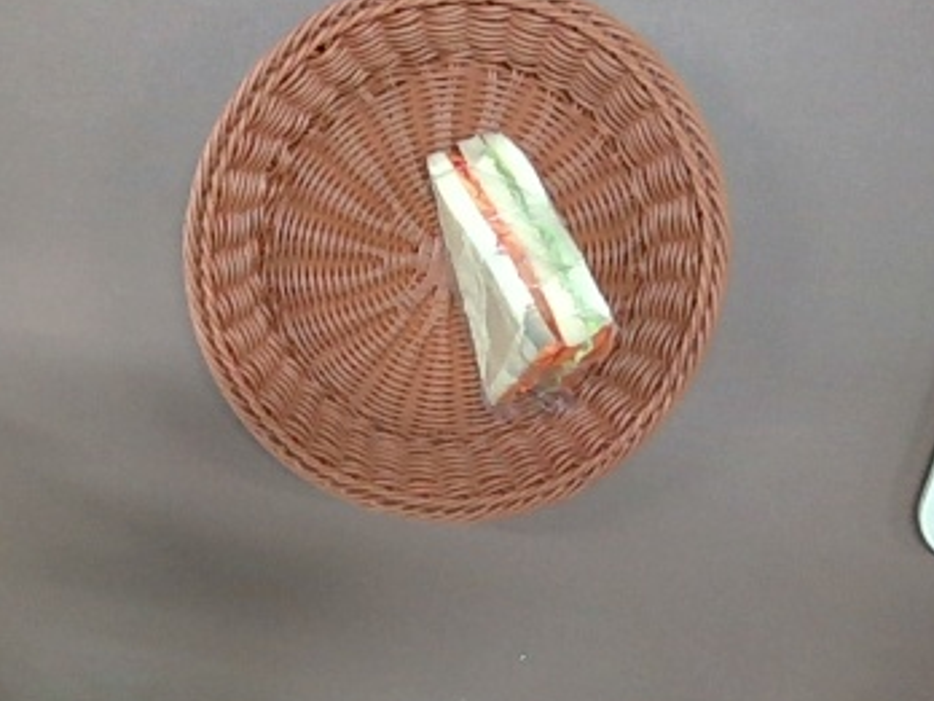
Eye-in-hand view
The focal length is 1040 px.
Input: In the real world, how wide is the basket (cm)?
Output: Best guess: 29.3 cm.
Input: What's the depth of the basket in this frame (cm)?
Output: Looks like 61.6 cm.
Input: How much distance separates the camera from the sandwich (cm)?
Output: Maybe 51.7 cm.
